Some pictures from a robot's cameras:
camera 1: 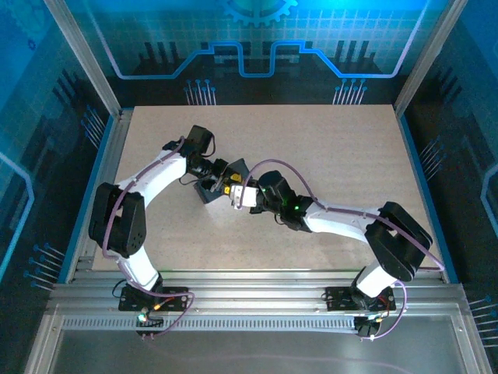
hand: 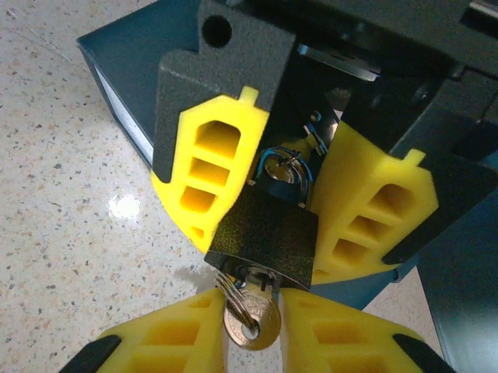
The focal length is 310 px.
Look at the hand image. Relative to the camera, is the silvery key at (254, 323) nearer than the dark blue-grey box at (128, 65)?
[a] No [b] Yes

b

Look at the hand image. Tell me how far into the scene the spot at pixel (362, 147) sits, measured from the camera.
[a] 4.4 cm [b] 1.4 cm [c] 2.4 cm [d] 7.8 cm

d

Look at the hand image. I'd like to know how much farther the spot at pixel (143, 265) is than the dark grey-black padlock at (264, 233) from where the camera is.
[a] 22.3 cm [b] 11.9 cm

b

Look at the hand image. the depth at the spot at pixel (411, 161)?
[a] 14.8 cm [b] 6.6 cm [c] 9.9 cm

b

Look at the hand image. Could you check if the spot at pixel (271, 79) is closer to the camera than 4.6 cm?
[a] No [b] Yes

a

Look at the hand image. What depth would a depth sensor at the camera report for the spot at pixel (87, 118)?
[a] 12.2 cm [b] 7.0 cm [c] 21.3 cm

c

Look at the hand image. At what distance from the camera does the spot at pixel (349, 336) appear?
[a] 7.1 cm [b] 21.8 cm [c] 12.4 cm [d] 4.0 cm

a

